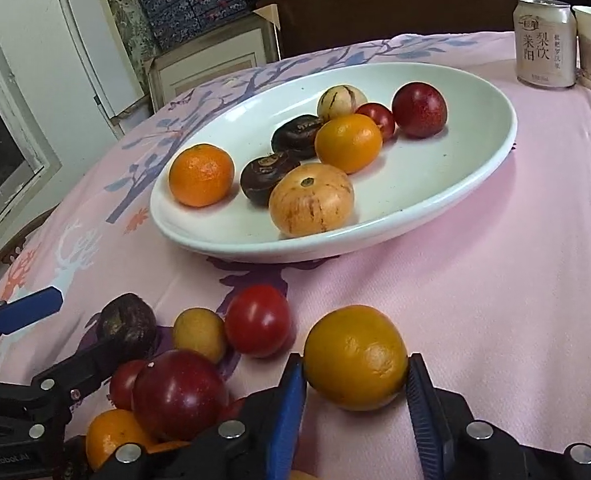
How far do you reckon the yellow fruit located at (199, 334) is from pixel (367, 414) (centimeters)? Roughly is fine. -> 8
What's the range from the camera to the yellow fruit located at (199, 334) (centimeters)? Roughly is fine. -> 15
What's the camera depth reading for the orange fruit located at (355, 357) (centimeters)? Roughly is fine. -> 10
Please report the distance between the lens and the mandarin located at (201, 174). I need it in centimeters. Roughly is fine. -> 23
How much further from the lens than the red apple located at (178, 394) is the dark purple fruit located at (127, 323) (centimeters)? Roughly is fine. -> 6
